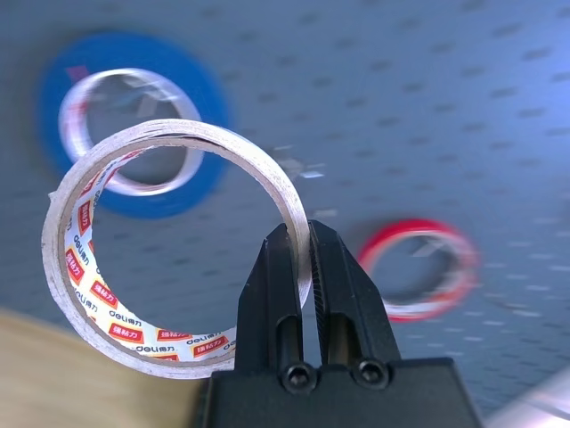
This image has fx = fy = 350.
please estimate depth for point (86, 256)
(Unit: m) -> 0.141 m
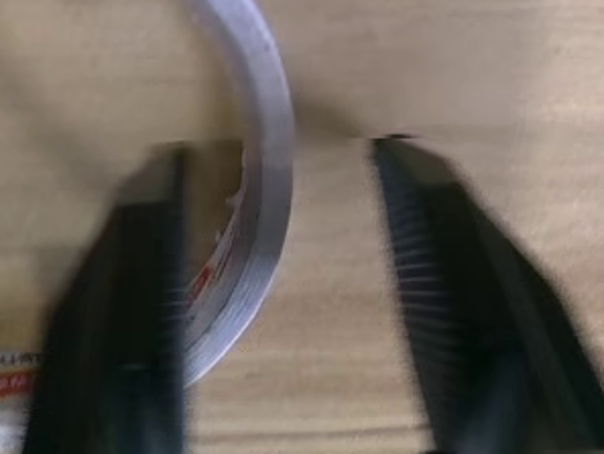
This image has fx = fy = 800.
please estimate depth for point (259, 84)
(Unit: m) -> 0.130 m
